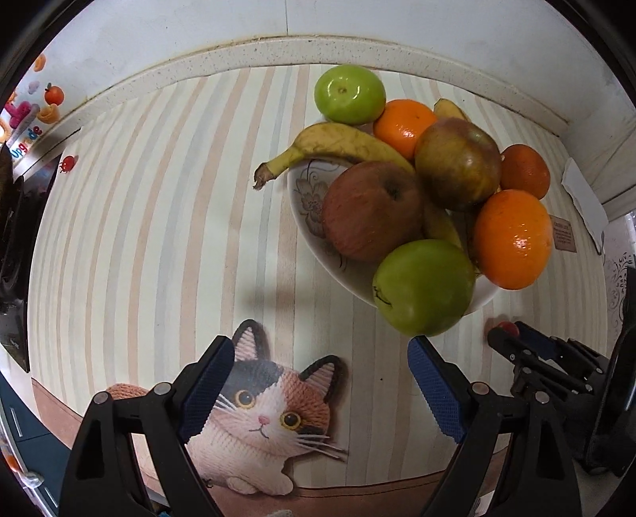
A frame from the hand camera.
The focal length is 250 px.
Input: Estimate depth: the striped counter seen at (x=159, y=223). (in cm) Just the number.
Output: 18.8
Input: distance from camera to point (x=174, y=347)? (in cm) Just the number.
Output: 16.6
Input: Point (x=512, y=259) is how far from the camera? (in cm) Just the number.
Output: 10.4
Input: point (x=370, y=152) further from lens than point (x=462, y=185)
Output: Yes.
Input: In this picture, how far from the camera is point (x=173, y=261)? (in cm) Just the number.
Output: 18.1
Input: If I'm looking through this camera, how far away is point (x=323, y=197)? (in cm) Just the number.
Output: 18.2
Input: Is point (x=325, y=455) less than 40 centimetres away from where the picture was taken?
Output: Yes.
